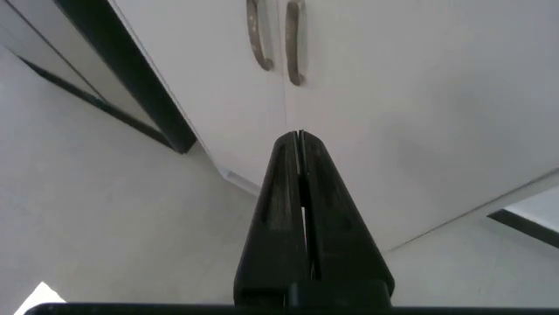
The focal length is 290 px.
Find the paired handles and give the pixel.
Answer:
(293, 44)

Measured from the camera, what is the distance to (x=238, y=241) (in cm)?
87.3

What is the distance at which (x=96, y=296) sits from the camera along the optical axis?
866 mm

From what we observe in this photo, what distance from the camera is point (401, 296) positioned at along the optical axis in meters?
0.75

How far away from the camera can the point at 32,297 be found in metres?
0.90
